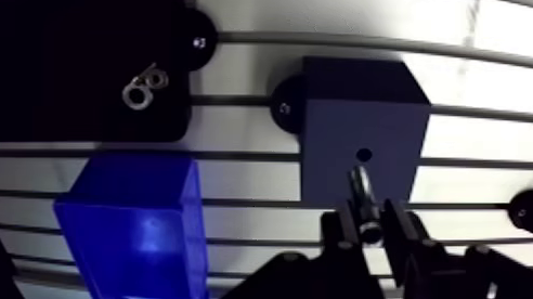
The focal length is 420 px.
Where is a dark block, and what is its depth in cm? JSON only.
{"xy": [368, 106], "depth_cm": 23.3}
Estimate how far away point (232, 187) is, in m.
0.356
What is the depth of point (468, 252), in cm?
13.2
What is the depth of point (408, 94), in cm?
24.2
